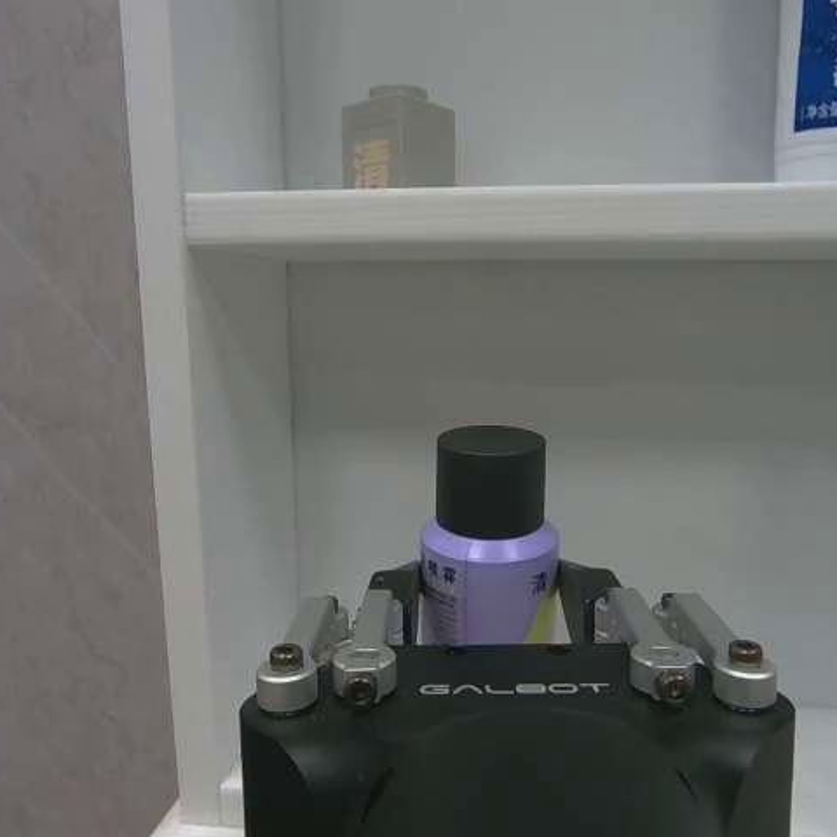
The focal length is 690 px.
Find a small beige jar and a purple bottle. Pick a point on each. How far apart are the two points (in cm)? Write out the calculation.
Small beige jar: pixel (398, 135), depth ≈ 24.9 cm
Purple bottle: pixel (490, 555), depth ≈ 19.5 cm
Difference across the image ≈ 14.7 cm
Depth difference = 24.9 - 19.5 = 5.4 cm
Distance = √(difference across the image² + depth difference²) = √(14.7² + 5.4²) = 15.7 cm
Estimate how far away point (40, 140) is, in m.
0.34
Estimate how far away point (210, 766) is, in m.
0.27
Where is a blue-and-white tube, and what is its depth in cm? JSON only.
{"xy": [836, 86], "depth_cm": 23.5}
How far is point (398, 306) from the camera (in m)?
0.32
